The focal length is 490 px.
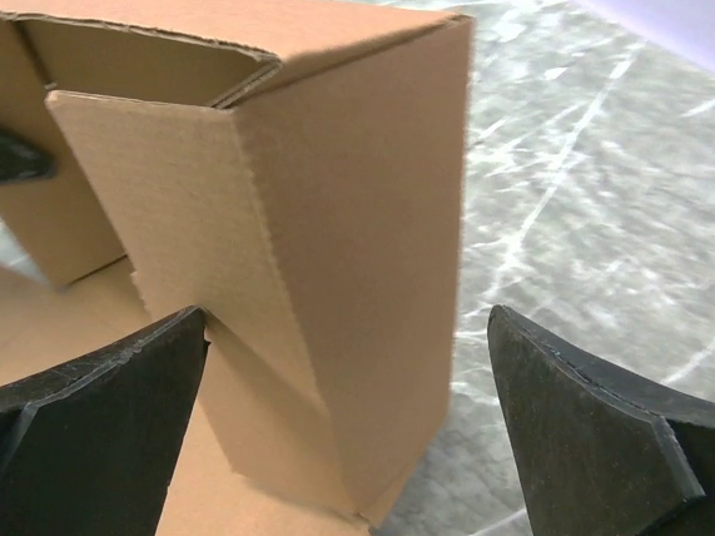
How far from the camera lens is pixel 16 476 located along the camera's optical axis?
70 millimetres

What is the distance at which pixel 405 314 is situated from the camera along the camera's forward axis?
172 mm

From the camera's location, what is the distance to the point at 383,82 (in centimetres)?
11.6

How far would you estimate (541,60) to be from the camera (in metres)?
0.427

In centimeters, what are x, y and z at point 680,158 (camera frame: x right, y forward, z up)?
(24.9, 37.1, 8.4)

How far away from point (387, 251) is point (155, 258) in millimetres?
68

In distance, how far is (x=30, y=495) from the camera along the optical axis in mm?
73

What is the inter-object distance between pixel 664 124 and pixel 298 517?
0.392 m

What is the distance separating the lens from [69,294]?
344mm

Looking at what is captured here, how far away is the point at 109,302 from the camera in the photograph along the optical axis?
1.111 feet

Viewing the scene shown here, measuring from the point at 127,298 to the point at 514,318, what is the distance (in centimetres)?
29.0

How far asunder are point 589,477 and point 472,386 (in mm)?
226

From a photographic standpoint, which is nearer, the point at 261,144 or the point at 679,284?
the point at 261,144

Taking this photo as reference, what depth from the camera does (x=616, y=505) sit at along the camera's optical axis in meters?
0.074

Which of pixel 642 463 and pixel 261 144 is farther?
pixel 261 144

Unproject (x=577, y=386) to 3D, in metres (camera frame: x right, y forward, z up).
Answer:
(0.039, 0.087, -0.021)

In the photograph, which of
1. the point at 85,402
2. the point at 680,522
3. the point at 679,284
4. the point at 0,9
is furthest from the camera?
the point at 679,284

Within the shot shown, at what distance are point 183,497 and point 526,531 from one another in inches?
7.45

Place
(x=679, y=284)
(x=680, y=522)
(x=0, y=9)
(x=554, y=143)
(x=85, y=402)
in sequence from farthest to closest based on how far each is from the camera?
(x=554, y=143) → (x=679, y=284) → (x=0, y=9) → (x=85, y=402) → (x=680, y=522)

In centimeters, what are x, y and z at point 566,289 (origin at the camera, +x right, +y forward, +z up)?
(14.0, 32.8, -1.5)

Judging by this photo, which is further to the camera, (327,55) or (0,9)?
(0,9)

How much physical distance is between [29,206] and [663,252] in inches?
16.28

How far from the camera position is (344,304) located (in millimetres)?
143
